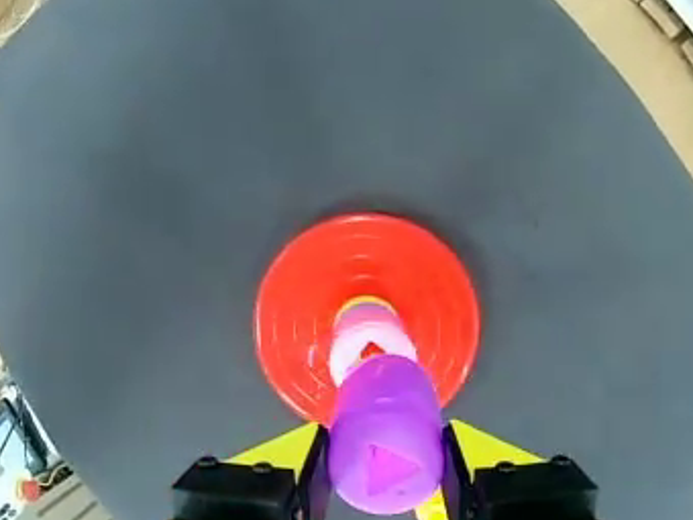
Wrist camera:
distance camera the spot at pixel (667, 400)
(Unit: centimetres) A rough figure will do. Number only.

32

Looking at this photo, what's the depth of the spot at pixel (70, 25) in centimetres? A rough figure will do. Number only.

36

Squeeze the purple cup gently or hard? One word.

Gently

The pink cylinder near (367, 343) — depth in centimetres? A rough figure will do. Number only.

19

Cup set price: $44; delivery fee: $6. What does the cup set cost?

The cup set costs $44.

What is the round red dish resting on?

The round red dish is resting on a dark grey surface.

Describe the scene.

A gripper with black and yellow parts holds a purple cup. Below it, a pink cup stands over a round red dish on a dark grey surface. Parts of the surroundings show at the corners.

